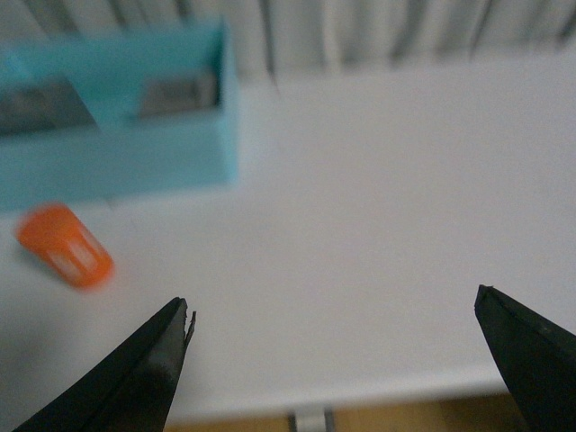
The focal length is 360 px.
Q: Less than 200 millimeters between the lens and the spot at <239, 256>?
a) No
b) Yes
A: a
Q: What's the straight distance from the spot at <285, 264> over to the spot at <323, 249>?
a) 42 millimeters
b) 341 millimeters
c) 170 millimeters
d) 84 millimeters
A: a
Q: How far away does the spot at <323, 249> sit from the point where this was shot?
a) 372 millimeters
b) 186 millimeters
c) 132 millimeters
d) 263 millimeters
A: a
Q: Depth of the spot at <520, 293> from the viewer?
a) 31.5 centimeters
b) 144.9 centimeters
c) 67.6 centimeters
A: a
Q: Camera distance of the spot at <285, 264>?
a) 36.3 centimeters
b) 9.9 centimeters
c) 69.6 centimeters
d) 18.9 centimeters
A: a
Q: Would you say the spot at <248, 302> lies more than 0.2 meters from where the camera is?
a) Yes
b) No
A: a
